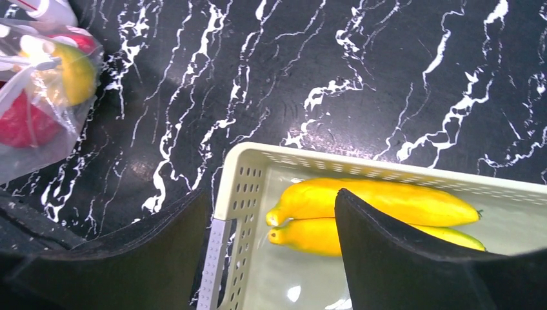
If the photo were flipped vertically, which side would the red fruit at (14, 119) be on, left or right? left
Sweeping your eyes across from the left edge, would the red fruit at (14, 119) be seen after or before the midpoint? before
